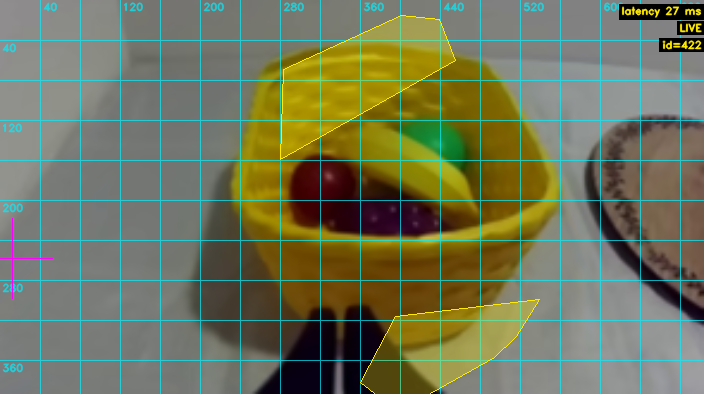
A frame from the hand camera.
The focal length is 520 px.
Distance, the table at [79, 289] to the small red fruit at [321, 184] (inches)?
About 8in, straight-line.
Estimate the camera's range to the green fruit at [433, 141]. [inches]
It's 16in away.
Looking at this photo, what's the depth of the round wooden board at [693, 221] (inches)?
Roughly 16in.
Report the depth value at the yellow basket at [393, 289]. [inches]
Looks like 10in.
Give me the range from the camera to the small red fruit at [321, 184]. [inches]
16in or so.
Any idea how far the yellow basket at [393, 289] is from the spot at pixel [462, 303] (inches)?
roughly 2in
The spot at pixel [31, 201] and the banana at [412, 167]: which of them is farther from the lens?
The spot at pixel [31, 201] lies farther out.
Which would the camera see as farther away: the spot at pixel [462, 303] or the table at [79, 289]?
The table at [79, 289], by depth.
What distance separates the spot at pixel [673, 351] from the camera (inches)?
Roughly 12in.
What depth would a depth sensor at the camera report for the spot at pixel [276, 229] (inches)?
Maybe 10in.
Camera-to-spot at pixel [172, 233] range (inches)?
Depth: 17in.
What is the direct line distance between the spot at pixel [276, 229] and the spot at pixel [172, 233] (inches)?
roughly 8in
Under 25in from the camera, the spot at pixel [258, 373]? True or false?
true
